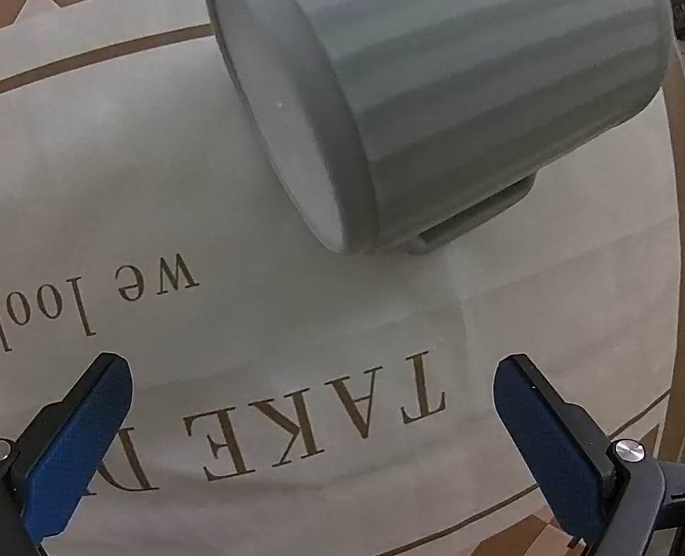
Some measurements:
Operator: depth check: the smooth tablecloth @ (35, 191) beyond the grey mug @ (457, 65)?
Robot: Yes.
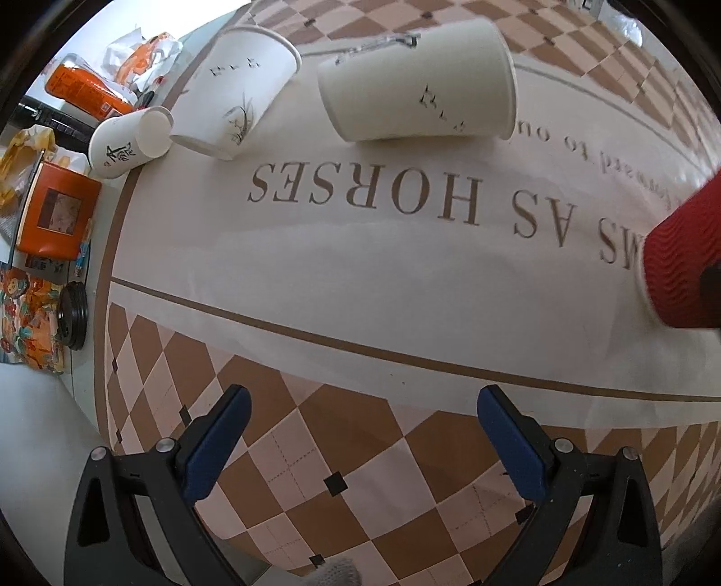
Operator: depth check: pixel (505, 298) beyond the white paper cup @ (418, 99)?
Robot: Yes.
